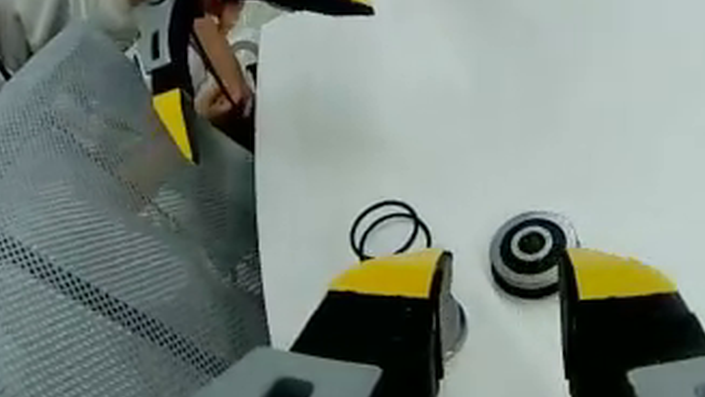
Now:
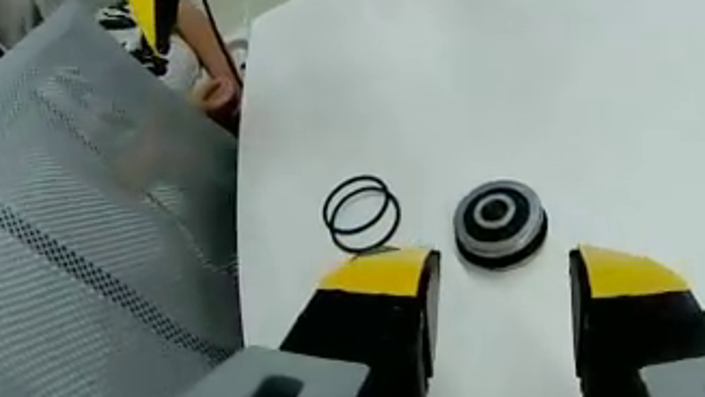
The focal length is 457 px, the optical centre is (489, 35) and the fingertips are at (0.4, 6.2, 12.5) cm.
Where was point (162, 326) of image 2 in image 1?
[192, 358]
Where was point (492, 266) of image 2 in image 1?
[529, 296]
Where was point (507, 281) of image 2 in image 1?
[543, 311]
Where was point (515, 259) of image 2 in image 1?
[551, 289]
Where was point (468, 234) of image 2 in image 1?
[505, 265]
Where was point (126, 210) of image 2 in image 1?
[146, 239]
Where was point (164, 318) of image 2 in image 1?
[194, 349]
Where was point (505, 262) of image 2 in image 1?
[541, 293]
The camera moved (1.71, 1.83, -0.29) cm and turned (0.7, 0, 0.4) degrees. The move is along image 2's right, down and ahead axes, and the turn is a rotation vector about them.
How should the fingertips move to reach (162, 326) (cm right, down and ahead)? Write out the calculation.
Match in image 1: (192, 358)
Lens distortion: too large to triangulate
Depth by eye ≈ 16.4 cm
Right of the camera ≈ -18.0 cm
Down from the camera ≈ 16.1 cm
Offset = (right, down, depth) − fingertips = (-18.0, 16.1, 16.4) − (0.4, 6.2, 12.5) = (-18.4, 9.9, 3.9) cm
Between the fingers? no
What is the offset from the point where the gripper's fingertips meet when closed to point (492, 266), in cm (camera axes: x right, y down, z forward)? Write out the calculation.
Match in image 1: (529, 296)
Lens distortion: too large to triangulate
Depth by eye ≈ 18.7 cm
Right of the camera ≈ 0.1 cm
Down from the camera ≈ 10.4 cm
Offset = (right, down, depth) − fingertips = (0.1, 10.4, 18.7) − (0.4, 6.2, 12.5) = (-0.3, 4.2, 6.2) cm
Between the fingers? no
